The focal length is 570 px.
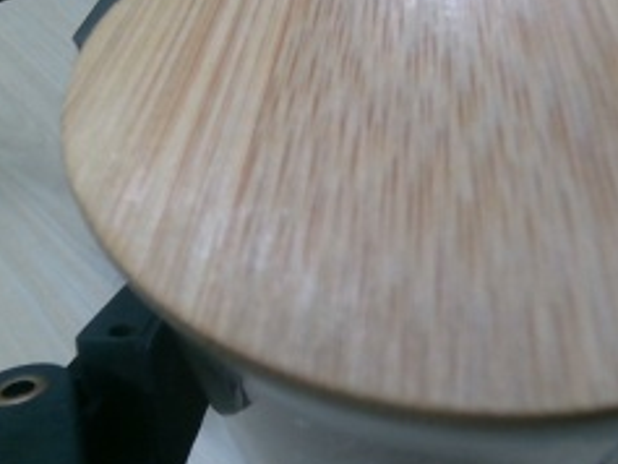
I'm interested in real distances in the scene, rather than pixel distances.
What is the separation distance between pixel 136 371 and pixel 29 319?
282mm

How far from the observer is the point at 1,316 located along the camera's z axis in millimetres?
324

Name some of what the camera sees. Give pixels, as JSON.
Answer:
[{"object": "lid", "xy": [475, 152]}]

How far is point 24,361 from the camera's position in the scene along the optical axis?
304 mm

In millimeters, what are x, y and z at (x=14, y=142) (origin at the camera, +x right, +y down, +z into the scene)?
(-209, -64, 424)

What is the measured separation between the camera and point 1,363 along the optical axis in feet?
0.997

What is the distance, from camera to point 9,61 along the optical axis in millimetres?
494

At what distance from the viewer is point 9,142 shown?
1.390 ft

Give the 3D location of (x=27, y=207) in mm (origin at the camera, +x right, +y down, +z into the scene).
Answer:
(-179, -16, 379)

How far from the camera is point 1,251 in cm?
35.5

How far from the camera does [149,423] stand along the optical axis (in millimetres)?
74

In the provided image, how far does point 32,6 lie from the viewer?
0.557 metres
